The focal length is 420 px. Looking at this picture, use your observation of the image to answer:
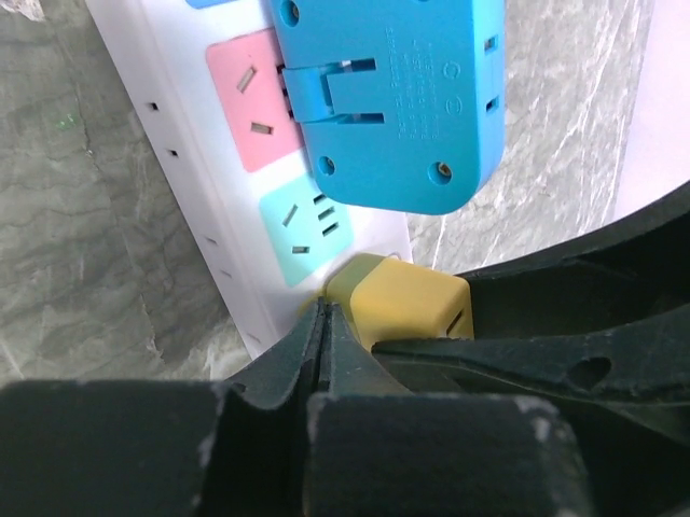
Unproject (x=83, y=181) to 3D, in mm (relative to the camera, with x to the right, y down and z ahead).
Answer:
(-73, -23, 118)

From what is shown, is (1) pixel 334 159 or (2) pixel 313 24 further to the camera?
(1) pixel 334 159

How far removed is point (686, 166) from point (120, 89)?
0.624m

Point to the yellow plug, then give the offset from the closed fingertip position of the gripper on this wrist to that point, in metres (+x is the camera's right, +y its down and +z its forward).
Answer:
(402, 302), offset (0.024, -0.005, -0.017)

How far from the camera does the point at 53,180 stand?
0.113m

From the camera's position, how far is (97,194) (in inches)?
4.77

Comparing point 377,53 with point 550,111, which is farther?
point 550,111

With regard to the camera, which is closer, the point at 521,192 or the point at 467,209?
the point at 467,209

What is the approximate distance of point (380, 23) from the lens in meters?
0.096

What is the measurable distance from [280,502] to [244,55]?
0.340ft

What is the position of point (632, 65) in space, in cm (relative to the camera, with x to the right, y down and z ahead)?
(31.8, -21.6, 46.0)

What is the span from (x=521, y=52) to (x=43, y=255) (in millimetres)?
291

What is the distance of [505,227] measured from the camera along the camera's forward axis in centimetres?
32.5

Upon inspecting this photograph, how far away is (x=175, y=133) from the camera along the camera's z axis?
11.1cm

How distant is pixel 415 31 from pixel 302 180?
56mm

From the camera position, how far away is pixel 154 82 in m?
0.105

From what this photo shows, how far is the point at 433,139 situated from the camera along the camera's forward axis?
4.06 inches

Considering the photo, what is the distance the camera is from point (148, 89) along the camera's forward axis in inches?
4.30
